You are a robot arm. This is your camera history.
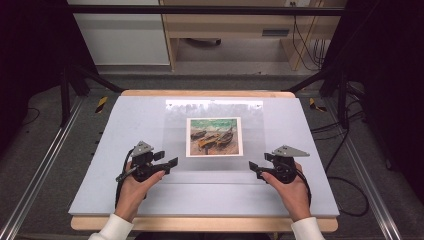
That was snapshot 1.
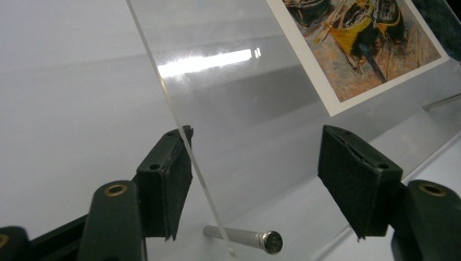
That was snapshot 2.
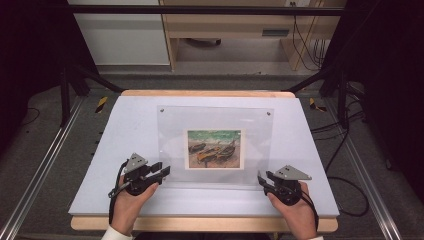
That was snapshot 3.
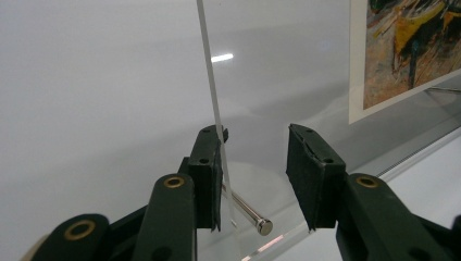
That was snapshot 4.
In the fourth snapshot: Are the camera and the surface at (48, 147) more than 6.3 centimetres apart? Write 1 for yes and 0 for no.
1
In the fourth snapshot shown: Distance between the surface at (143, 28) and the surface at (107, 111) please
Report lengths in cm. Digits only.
12.8
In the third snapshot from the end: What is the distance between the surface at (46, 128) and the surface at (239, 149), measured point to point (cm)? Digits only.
13.8
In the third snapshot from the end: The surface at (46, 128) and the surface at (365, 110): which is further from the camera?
surface at (365, 110)
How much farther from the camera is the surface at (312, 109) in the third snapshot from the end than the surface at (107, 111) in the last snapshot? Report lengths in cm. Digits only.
5.4
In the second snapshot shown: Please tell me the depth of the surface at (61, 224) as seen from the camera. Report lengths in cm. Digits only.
12.8
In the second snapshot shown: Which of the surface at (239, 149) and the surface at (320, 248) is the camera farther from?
surface at (239, 149)
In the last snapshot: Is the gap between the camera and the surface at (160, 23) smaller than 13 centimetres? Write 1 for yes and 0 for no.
0
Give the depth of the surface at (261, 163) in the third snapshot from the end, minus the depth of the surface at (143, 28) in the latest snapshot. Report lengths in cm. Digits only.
-8.1
